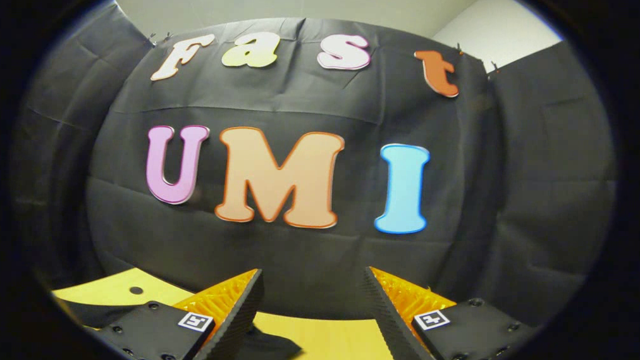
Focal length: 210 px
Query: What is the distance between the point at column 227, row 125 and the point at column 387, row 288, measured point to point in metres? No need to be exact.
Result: 0.62 m
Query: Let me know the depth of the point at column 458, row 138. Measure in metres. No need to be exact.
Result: 0.61 m
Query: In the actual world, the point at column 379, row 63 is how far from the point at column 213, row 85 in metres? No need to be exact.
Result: 0.60 m
